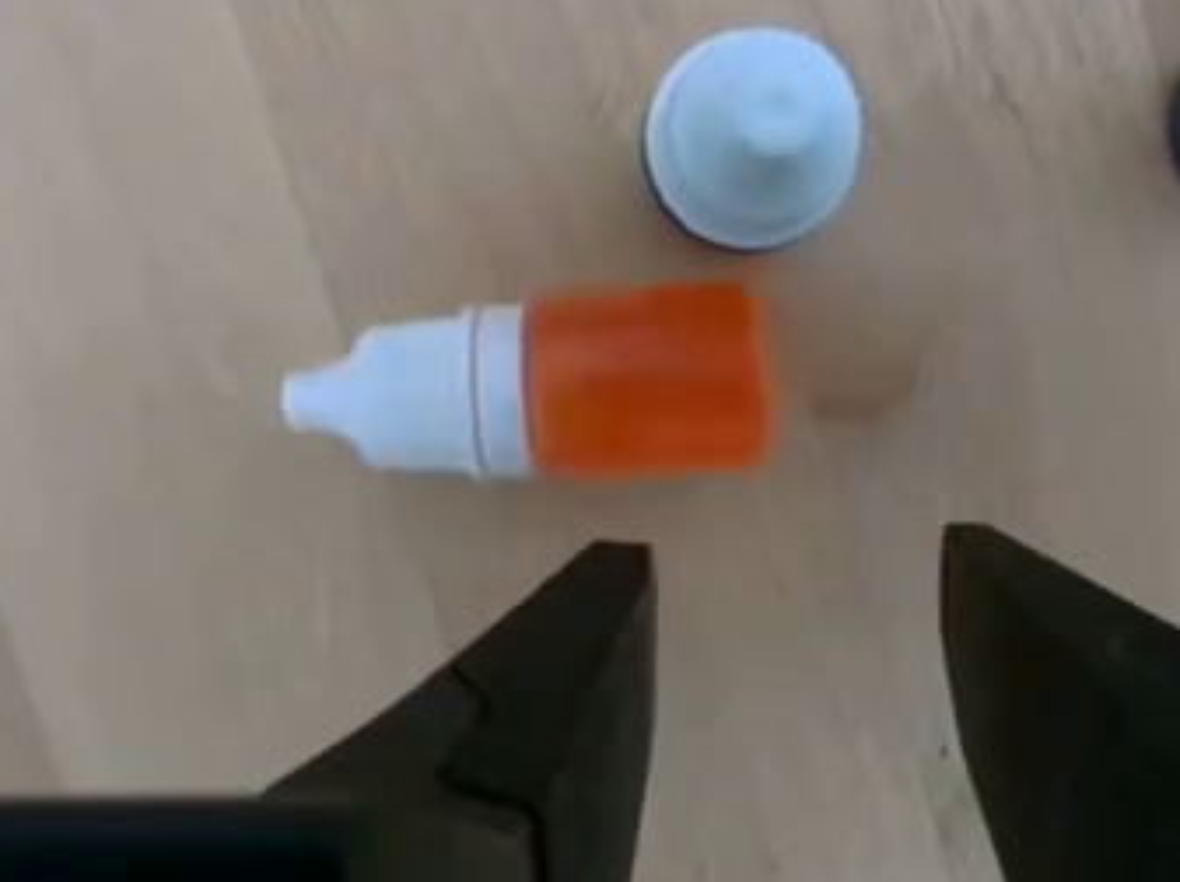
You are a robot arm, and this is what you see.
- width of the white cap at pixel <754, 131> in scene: 0.017 m
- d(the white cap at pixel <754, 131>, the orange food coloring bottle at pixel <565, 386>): 0.036 m
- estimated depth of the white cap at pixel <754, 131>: 0.079 m
